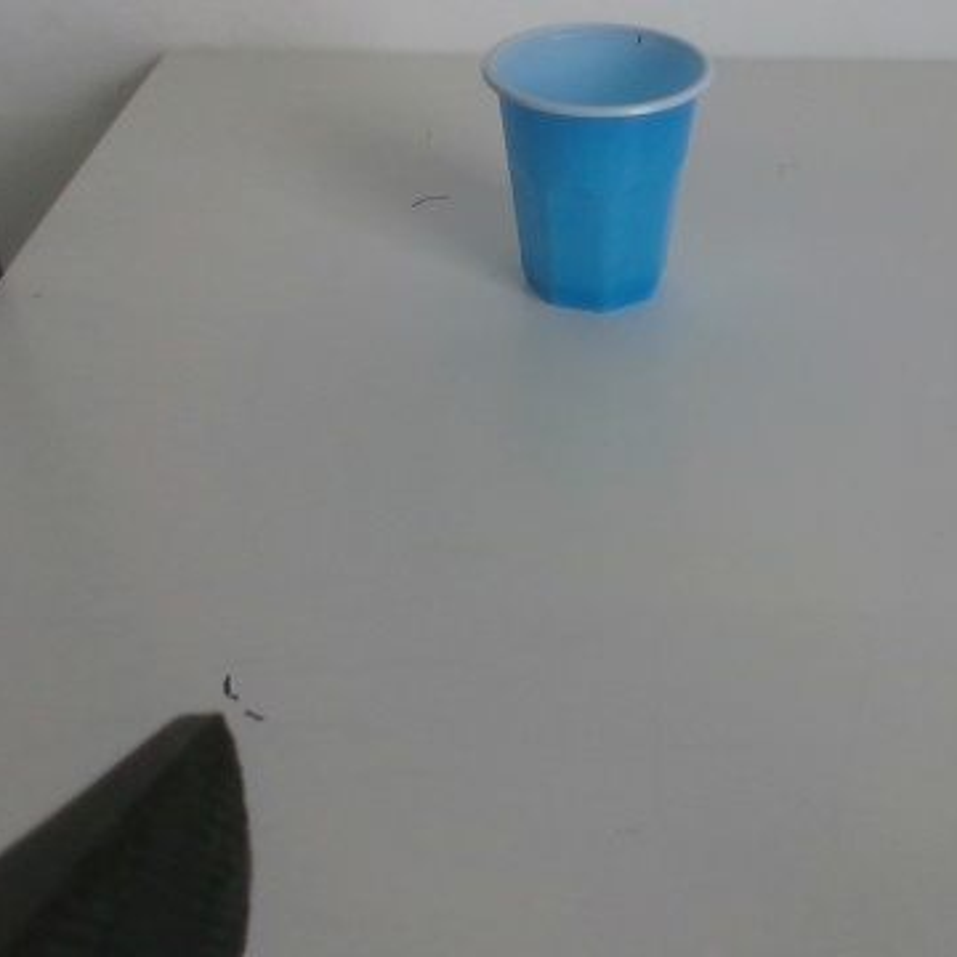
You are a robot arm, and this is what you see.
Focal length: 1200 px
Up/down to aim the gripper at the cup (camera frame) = up
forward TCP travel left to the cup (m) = 0.34
